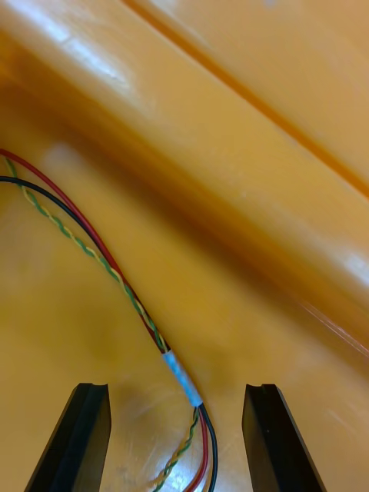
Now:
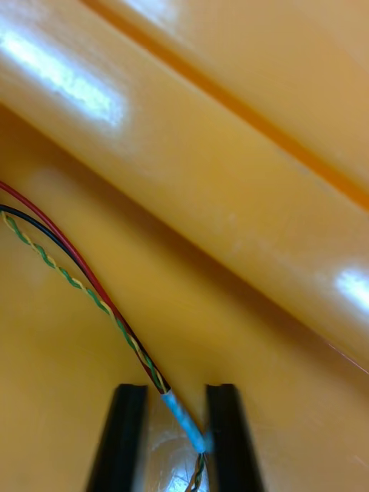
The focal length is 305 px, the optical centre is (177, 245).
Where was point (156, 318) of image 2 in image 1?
[159, 287]
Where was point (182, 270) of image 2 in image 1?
[184, 244]
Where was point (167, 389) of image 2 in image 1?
[168, 349]
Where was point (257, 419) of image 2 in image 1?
[246, 378]
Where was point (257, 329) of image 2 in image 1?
[248, 298]
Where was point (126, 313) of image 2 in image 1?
[133, 281]
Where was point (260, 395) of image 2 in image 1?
[250, 356]
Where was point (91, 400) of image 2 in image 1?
[99, 360]
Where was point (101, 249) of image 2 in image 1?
[112, 223]
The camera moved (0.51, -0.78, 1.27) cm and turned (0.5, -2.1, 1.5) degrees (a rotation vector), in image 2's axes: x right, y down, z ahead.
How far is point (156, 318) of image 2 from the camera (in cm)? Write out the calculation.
Same point in image 1: (159, 287)
Lens distortion: small
Without the rotation = (159, 287) rotated by (-0.5, 2.1, -1.5) degrees = (171, 290)
Parallax in y = 290 − 318 = -28 px
Pixels from centre = 290 − 245 = 45 px
Depth = (focal length × move down − pixels from centre × move ahead) / parallax = (305 × (-0.78) − 45 × 1.27) / (-28) = (-237.9 − 57.15) / (-28) = -295.05 / (-28) = 10.5 cm
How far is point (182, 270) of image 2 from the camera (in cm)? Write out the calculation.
Same point in image 1: (184, 244)
Lens distortion: small
Without the rotation = (184, 244) rotated by (-0.5, 2.1, -1.5) degrees = (195, 246)
Parallax in y = 246 − 270 = -24 px
Pixels from centre = 246 − 245 = 1 px
Depth = (focal length × move down − pixels from centre × move ahead) / parallax = (305 × (-0.78) − 1 × 1.27) / (-24) = (-237.9 − 1.27) / (-24) = -239.17 / (-24) = 10.0 cm
